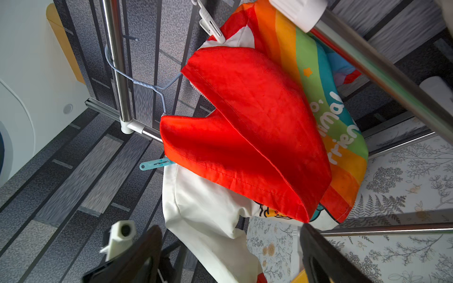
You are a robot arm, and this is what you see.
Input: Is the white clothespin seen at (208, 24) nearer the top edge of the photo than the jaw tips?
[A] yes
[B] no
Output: A
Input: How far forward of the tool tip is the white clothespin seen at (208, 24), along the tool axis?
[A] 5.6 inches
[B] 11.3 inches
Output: B
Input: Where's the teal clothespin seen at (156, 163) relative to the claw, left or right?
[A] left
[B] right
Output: A
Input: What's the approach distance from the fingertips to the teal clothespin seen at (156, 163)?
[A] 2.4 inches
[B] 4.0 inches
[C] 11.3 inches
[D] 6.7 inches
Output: D
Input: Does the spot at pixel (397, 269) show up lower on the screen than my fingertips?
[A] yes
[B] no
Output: A
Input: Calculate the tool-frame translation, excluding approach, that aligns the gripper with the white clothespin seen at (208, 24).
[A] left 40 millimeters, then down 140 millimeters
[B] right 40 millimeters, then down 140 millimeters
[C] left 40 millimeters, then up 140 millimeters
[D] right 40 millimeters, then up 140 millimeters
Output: C
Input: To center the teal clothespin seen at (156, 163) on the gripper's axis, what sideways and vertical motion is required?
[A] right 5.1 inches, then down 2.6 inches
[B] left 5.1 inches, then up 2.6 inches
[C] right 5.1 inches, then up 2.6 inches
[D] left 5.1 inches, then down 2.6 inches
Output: D
